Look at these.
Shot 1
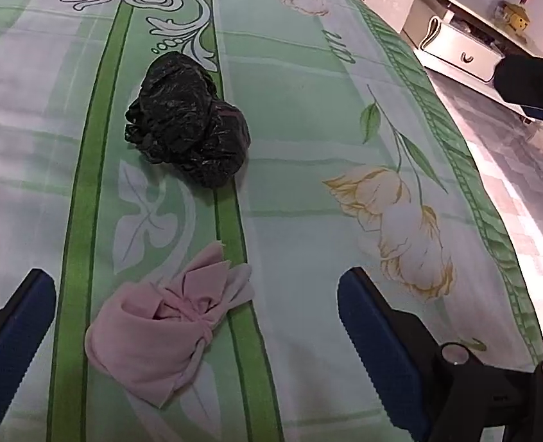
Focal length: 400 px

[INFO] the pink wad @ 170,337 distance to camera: 6 inches
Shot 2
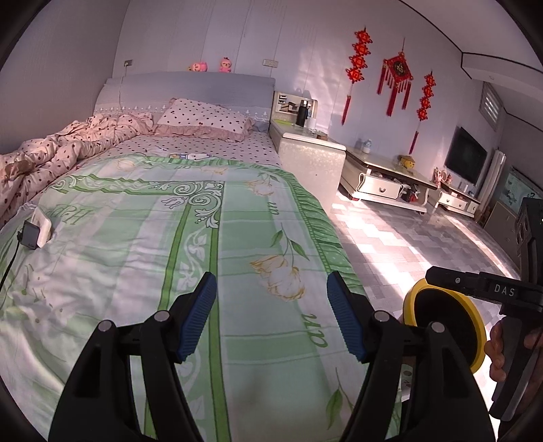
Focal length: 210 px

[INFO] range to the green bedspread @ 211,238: 18 inches
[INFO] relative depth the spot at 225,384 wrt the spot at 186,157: -32 inches
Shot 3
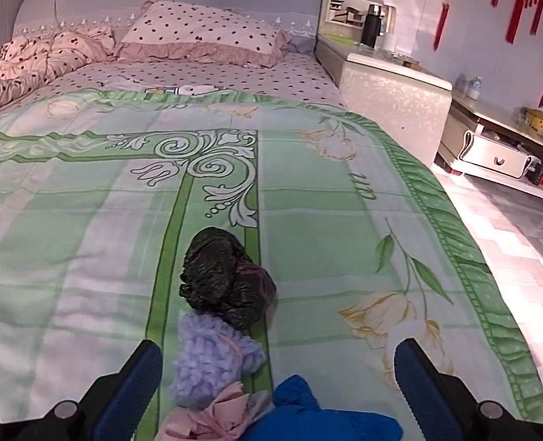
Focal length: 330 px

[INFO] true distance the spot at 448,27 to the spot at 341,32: 37 inches
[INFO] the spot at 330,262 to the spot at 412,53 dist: 91 inches
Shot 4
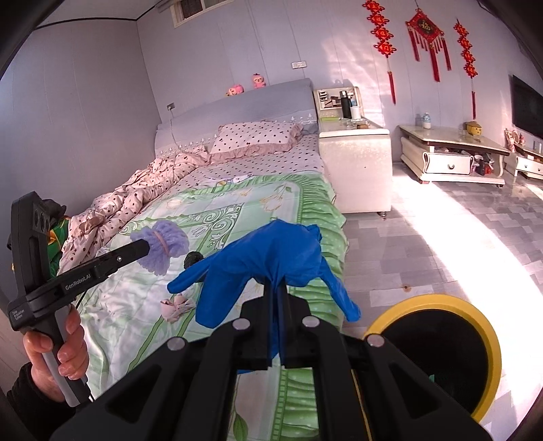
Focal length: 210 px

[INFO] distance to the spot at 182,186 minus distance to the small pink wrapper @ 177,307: 40 inches
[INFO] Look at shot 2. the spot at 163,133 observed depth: 55 inches
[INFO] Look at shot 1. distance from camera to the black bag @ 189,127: 8 inches
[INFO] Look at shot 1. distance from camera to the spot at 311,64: 14 inches
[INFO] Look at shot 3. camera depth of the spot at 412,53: 78 inches
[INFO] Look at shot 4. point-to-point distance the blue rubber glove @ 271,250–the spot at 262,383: 10 inches
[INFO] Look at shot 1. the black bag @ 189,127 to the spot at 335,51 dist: 10 inches
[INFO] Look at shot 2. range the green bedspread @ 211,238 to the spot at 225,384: 12 inches
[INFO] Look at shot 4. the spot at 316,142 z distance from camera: 59 inches
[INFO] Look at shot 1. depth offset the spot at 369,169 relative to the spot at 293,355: 4 inches
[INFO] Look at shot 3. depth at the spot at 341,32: 66 inches
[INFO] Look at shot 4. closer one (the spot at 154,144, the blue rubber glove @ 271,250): the blue rubber glove @ 271,250
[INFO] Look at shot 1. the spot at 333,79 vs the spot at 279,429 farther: the spot at 333,79
